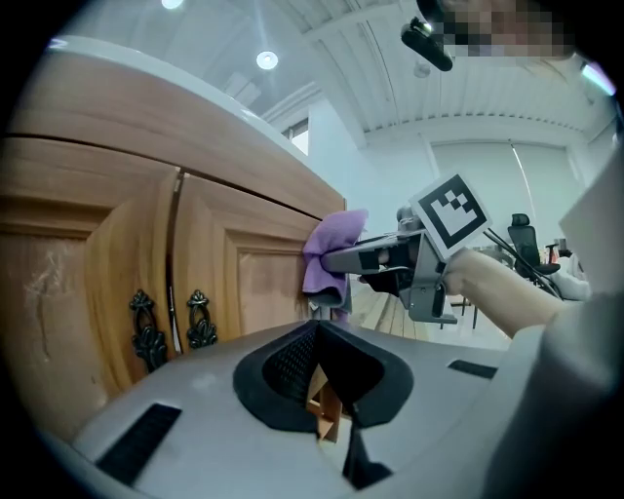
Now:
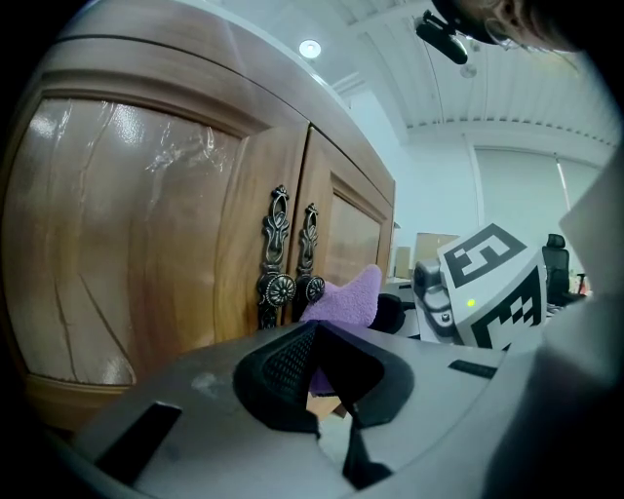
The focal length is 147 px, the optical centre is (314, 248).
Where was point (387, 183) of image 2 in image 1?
[333, 204]
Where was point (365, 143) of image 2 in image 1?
[292, 166]
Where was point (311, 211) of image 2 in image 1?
[195, 302]
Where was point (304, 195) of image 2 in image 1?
[180, 286]
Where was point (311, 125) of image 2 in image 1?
[184, 171]
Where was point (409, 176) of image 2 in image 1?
[369, 180]
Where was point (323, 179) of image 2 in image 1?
[210, 249]
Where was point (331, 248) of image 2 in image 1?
[250, 323]
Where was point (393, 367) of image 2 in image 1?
on the gripper
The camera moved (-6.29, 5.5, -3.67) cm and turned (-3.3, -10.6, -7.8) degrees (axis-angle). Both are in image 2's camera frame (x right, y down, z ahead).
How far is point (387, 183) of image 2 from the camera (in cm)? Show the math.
Same point in image 1: (333, 204)
Lens distortion: too large to triangulate
Depth ≈ 28.6 cm
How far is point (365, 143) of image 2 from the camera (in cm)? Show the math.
Same point in image 1: (292, 166)
Lens distortion: too large to triangulate
Depth ≈ 20.1 cm
